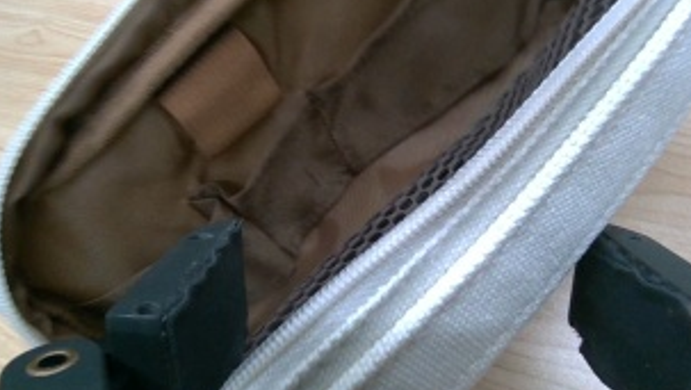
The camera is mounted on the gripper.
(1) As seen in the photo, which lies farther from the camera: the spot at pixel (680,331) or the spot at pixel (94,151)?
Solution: The spot at pixel (94,151)
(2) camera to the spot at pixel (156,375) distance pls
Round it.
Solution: 0.06 m
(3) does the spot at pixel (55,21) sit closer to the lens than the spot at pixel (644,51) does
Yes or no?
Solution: No
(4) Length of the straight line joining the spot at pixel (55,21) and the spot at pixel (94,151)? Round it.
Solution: 0.23 m
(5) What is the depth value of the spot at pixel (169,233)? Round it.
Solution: 0.12 m
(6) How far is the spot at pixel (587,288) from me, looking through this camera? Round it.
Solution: 0.09 m
